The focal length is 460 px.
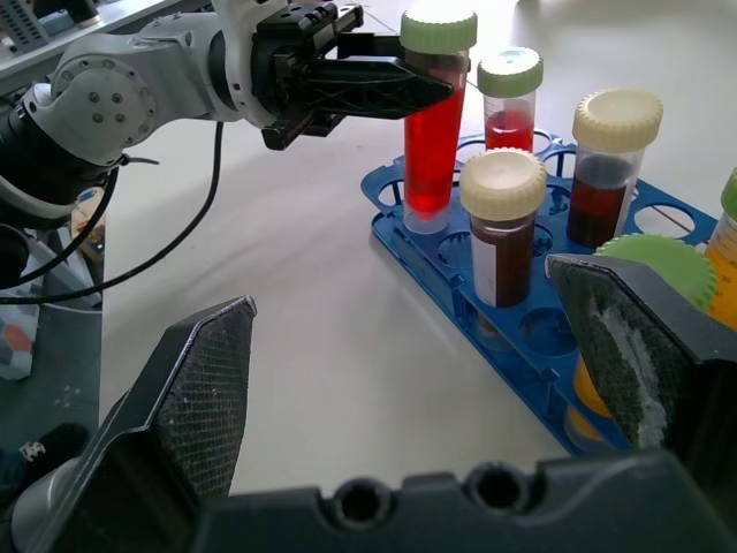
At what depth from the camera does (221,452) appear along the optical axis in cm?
7.7

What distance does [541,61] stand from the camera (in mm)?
226

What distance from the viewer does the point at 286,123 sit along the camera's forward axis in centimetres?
22.2

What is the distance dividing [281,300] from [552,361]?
0.177 metres

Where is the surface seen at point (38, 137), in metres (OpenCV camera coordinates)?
(-0.179, -0.077, 0.249)

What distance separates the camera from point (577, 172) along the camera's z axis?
215 mm

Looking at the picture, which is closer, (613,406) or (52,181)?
(613,406)

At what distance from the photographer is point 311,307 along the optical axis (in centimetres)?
30.1

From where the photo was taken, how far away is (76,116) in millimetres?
243

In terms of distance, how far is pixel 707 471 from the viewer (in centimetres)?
6.1

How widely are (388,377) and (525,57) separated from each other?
7.27 inches

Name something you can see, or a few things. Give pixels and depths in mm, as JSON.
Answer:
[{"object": "red tube", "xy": [432, 127], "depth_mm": 229}]

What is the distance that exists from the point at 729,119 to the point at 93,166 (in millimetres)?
482

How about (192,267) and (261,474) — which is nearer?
(261,474)

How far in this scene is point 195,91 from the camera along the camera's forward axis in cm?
25.3

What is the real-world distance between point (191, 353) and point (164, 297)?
0.892 ft

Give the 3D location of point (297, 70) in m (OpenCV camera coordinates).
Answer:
(-0.032, -0.101, 0.222)

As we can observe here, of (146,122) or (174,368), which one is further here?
(146,122)
